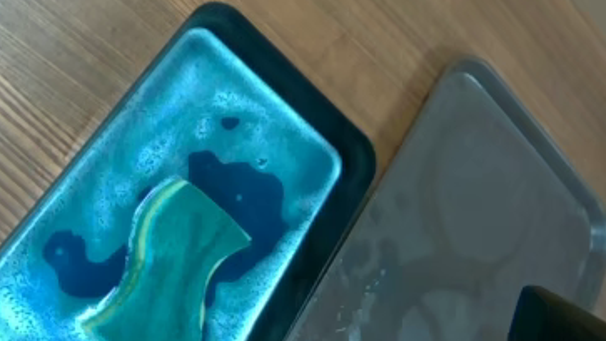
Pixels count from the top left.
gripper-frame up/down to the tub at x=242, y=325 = Down 23 cm.
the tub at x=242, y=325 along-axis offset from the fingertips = 22 cm.
